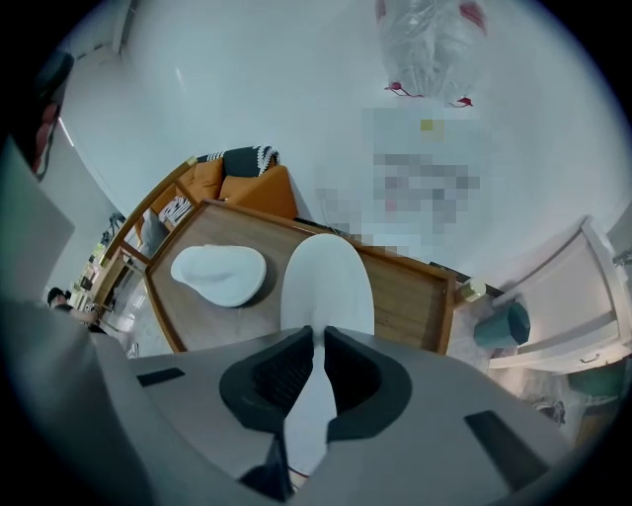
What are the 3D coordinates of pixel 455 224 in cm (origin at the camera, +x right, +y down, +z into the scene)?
(37.6, -8.3, 32.0)

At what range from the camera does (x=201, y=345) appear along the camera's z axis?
0.173m

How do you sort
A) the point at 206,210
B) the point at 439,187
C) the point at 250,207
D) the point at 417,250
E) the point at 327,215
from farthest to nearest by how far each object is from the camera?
the point at 327,215, the point at 250,207, the point at 417,250, the point at 206,210, the point at 439,187

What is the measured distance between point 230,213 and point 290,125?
23.40 inches

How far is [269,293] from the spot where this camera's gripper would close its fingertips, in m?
0.123

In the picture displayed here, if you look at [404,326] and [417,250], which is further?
[417,250]

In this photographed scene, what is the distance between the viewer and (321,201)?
0.897 meters

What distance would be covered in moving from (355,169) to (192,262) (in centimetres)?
71.0

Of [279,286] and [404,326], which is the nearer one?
[404,326]

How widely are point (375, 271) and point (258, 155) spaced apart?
92.7 centimetres

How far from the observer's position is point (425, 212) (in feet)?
1.185

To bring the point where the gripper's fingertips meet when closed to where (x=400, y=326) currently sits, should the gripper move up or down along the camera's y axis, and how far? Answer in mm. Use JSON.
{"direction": "down", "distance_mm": 31}

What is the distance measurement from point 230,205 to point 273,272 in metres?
0.251

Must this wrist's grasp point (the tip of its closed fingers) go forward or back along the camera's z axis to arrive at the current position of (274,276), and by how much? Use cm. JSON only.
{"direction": "forward", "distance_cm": 11.7}

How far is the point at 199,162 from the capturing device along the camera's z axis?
41.38 inches

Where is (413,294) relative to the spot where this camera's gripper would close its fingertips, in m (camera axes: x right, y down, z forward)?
(0.129, -0.003, 0.064)

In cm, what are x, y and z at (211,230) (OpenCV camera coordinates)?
(-26.2, -5.9, 31.6)

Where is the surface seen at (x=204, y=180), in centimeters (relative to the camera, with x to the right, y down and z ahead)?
(-89.4, -58.5, 92.9)

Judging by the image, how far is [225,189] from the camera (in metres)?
0.912

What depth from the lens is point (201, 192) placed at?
36.36 inches

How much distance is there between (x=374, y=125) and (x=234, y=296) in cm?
41.0

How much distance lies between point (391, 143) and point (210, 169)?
49.39 inches

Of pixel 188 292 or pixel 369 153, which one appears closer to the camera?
pixel 188 292

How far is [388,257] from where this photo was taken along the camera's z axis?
19.8 centimetres

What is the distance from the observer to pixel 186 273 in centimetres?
24.7

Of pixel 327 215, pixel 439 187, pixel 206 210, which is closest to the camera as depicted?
pixel 439 187

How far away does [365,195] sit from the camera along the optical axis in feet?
2.340
